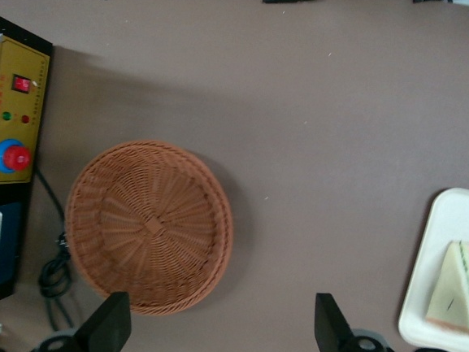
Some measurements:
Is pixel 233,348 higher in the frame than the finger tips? No.
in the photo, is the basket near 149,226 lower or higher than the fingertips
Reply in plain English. In the photo, the basket near 149,226 appears higher than the fingertips.
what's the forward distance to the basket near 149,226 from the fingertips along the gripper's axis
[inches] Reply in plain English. Along the gripper's pointing direction, the basket near 149,226 lies ahead of the fingertips by 15.3 inches.
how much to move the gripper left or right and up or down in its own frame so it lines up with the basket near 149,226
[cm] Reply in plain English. In the gripper's frame, pointing the fingers straight at the basket near 149,226 calls for a shift of 16.1 centimetres to the left and 6.5 centimetres down.
